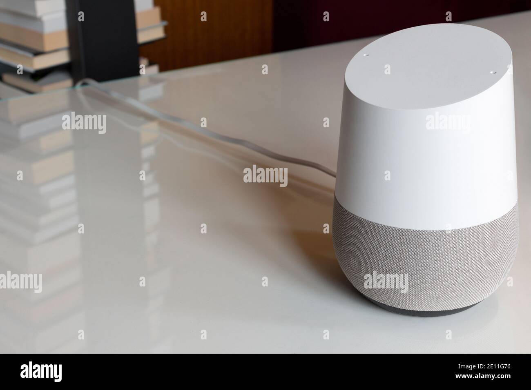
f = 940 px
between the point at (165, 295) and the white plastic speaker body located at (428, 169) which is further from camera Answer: In terms of distance to the camera, between the point at (165, 295) and the white plastic speaker body located at (428, 169) the larger belongs to the point at (165, 295).
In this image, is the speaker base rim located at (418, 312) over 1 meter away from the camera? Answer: no
